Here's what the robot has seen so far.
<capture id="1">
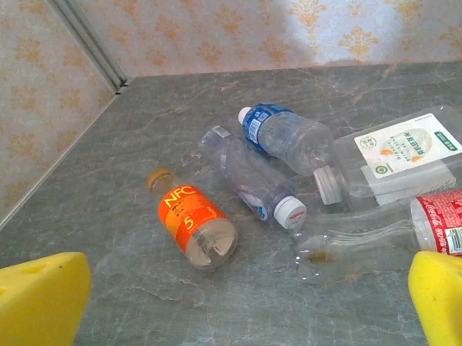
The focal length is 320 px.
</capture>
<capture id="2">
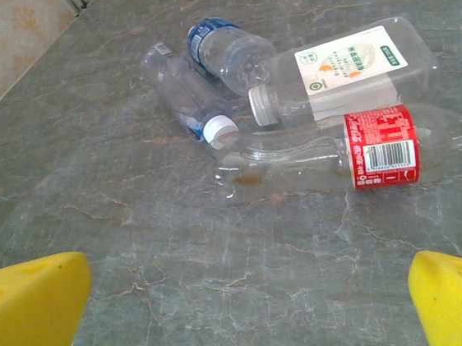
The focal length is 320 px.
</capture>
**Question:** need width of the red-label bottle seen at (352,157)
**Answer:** 5 centimeters.

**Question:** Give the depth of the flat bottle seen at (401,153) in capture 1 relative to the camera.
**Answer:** 32 centimeters.

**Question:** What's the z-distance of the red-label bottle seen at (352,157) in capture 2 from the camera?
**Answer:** 23 centimeters.

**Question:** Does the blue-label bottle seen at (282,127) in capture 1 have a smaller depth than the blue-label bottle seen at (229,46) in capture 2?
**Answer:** No.

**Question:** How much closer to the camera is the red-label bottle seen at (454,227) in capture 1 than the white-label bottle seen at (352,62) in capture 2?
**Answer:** 4 centimeters.

